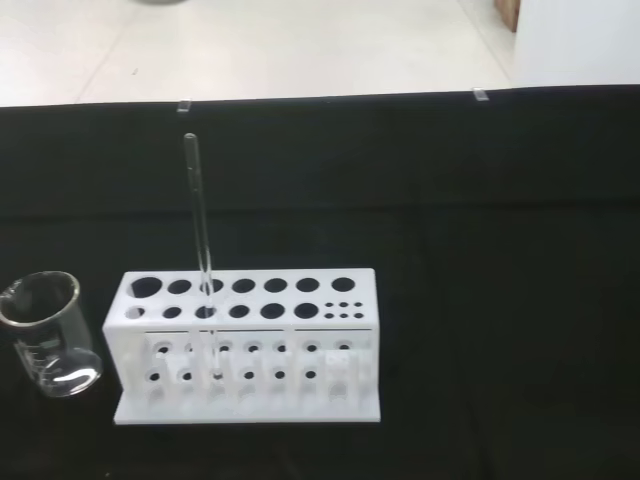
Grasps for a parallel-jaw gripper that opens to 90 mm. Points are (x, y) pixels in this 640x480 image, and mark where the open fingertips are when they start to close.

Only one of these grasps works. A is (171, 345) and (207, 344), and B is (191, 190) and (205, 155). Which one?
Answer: B

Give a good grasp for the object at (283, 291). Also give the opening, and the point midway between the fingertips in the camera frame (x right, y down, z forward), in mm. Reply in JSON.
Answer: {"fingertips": [[203, 159], [206, 184]], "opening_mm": 37, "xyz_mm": [-87, -51, 452]}

